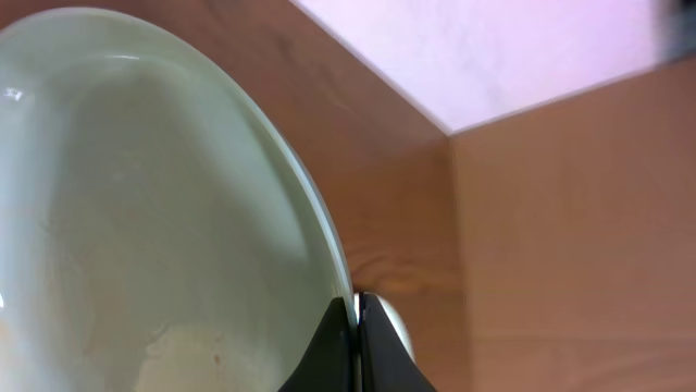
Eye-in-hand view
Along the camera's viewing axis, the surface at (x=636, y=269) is 53.0cm out.
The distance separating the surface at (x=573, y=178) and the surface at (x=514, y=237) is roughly 14.4cm.
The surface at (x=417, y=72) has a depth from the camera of 59.9cm.
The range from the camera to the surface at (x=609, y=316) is 53.6cm.
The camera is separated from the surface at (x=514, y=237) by 64.6cm.
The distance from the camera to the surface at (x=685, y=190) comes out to 52.0cm.
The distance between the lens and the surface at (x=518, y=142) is 68.9cm.
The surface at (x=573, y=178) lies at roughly 61.4cm from the camera.
